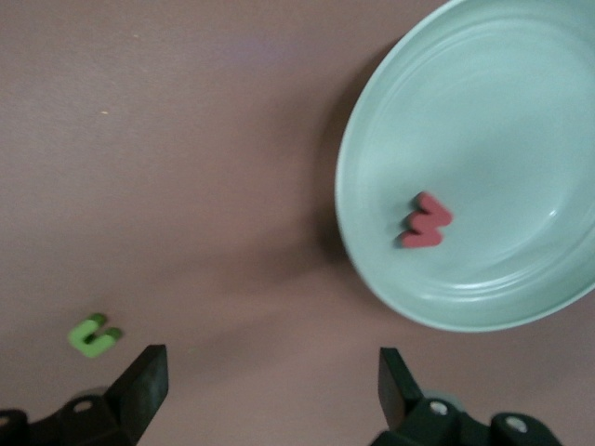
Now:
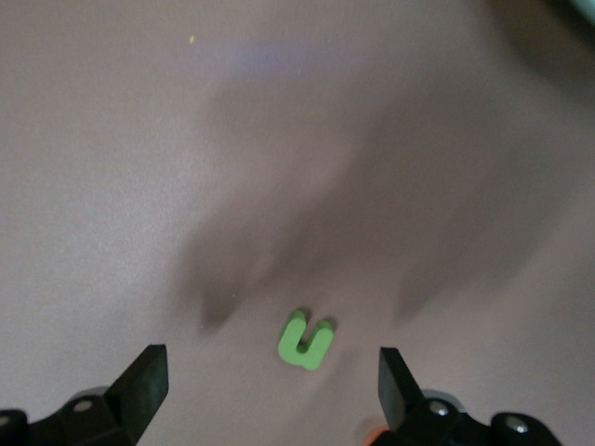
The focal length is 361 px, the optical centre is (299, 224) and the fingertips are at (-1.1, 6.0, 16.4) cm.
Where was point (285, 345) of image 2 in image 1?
[73, 334]
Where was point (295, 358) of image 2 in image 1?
[78, 344]
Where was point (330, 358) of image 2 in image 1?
[108, 354]
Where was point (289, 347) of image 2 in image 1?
[76, 336]
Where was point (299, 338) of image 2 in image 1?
[90, 333]
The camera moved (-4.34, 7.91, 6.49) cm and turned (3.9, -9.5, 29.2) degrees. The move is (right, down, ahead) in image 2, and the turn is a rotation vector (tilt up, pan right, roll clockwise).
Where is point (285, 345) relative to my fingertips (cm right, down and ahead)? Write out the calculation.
In image 1: (73, 334)
Lens distortion: small
Corrected for the turn = (73, 334) rotated by (-3.9, 9.5, -29.2) degrees = (224, 431)
Disparity in y = 431 - 345 = 86 px
Pixels from centre = 431 - 224 = 207 px
Depth = (focal length · move down - pixels from centre · move ahead) / disparity = (361 · 7.91 - 207 · 6.49) / 86 = (2855.51 - 1343.43) / 86 = 1512.08 / 86 = 17.6 cm
Right of the camera = (x - centre x) · depth / focal length = (285 - 299) · 17.6 / 361 = -0.7 cm
Down from the camera = (y - centre y) · depth / focal length = (345 - 224) · 17.6 / 361 = 5.9 cm
Offset = (right, down, depth) - fingertips = (-0.7, 5.9, 17.6) - (-1.1, 6.0, 16.4) = (0.4, -0.1, 1.2) cm
Between the fingers? maybe
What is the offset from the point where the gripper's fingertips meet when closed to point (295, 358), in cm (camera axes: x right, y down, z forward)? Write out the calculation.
In image 1: (78, 344)
Lens distortion: small
Corrected for the turn = (78, 344) rotated by (-3.9, 9.5, -29.2) degrees = (232, 438)
Disparity in y = 438 - 358 = 80 px
Pixels from centre = 438 - 224 = 214 px
Depth = (focal length · move down - pixels from centre · move ahead) / disparity = (361 · 7.91 - 214 · 6.49) / 80 = (2855.51 - 1388.86) / 80 = 1466.65 / 80 = 18.3 cm
Right of the camera = (x - centre x) · depth / focal length = (295 - 299) · 18.3 / 361 = -0.2 cm
Down from the camera = (y - centre y) · depth / focal length = (358 - 224) · 18.3 / 361 = 6.8 cm
Offset = (right, down, depth) - fingertips = (-0.2, 6.8, 18.3) - (-1.1, 6.0, 16.4) = (0.9, 0.8, 1.9) cm
Between the fingers? no
